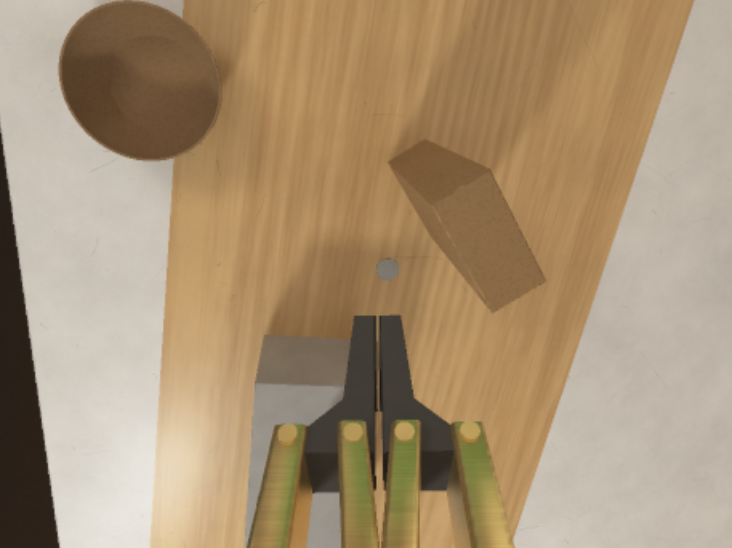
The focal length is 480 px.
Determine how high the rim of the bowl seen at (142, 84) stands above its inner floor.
3.1 cm

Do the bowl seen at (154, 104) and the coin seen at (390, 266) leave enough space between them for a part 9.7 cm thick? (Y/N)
Y

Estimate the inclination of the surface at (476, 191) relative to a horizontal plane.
1 deg

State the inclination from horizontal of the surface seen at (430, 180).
90 deg

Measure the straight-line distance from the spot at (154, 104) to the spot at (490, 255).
24.4 cm

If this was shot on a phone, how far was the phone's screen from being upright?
67 deg

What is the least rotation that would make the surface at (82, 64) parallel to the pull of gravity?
25 deg

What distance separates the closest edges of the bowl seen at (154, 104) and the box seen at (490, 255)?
11.9 cm

